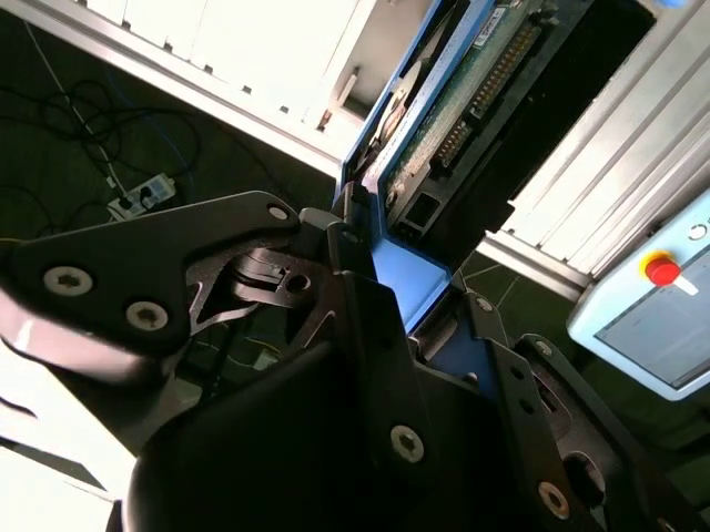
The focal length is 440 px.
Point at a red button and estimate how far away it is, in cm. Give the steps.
Location: (661, 270)
Opposite edges: (651, 262), (674, 281)
Apparent span = sqrt((674 - 651)^2 + (281 - 262)^2) = 30 px
Physical span: about 3.0 cm
Distance from the camera = focal length * physical span / apparent span = 440 * 3.0 / 30 = 44.0 cm
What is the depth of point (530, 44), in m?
0.10
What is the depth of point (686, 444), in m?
1.92
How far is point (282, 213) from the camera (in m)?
0.11
